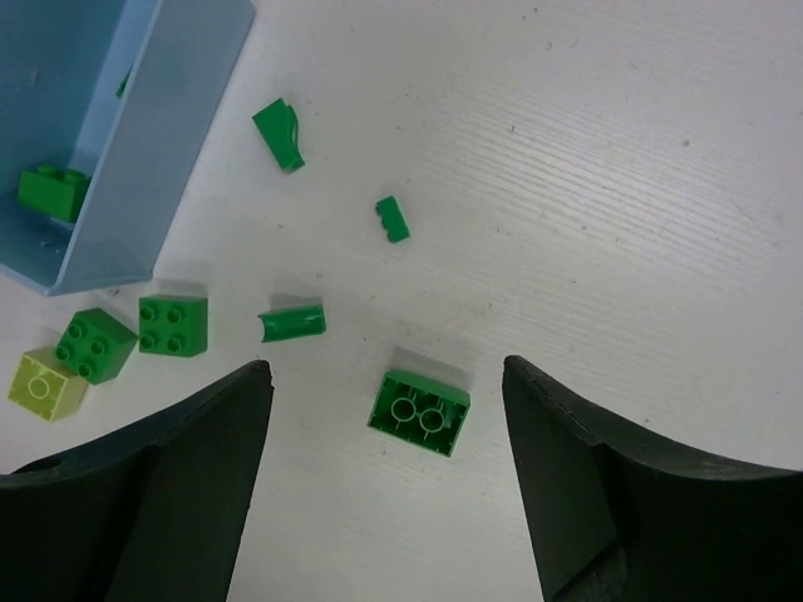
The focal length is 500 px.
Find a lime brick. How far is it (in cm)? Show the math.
Pixel: (48, 389)
Endpoints: (33, 411), (60, 364)
Size in the image = sqrt((60 - 33)**2 + (411 - 364)**2) = 54 px
True size ~ 3.3 cm
Depth = focal length * true size / size in the image = 500 * 3.3 / 54 = 30.6 cm
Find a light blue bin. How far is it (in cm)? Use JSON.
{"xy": [68, 50], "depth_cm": 25.1}
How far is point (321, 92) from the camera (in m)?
0.266
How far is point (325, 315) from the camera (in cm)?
28.3
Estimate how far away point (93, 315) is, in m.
0.288
